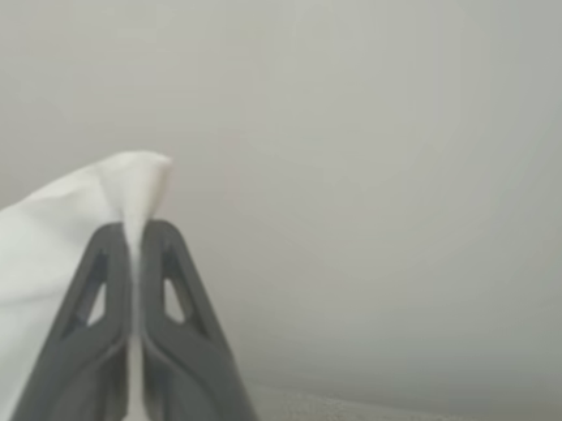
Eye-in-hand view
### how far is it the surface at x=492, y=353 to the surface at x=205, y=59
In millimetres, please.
The distance is about 318 millimetres.

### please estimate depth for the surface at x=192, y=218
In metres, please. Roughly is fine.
0.46 metres.

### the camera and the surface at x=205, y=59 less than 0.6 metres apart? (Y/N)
Y.

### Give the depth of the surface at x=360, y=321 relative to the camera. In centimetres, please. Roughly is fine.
51 centimetres.

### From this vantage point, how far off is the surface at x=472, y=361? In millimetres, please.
The depth is 532 millimetres.

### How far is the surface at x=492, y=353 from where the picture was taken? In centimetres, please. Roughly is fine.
It's 53 centimetres away.

